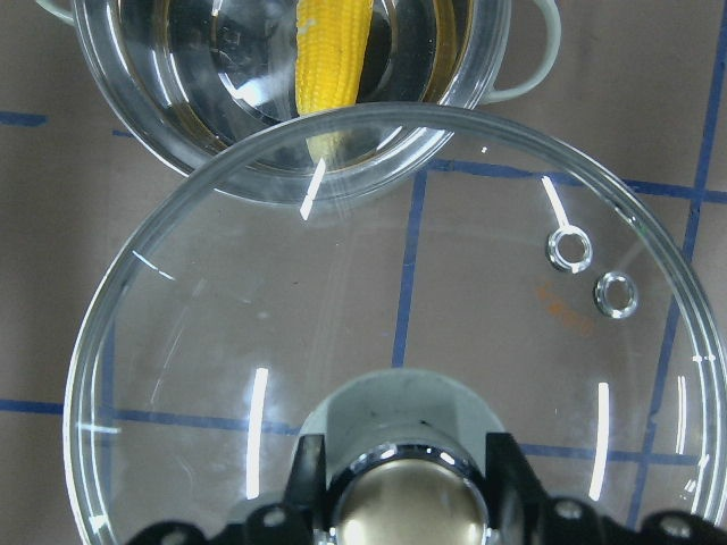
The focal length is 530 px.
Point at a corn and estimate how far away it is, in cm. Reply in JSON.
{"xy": [332, 25], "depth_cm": 32.1}
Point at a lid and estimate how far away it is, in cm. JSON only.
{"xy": [493, 261], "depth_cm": 44.2}
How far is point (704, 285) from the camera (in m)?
0.45
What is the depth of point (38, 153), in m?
0.42
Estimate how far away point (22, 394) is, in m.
0.44
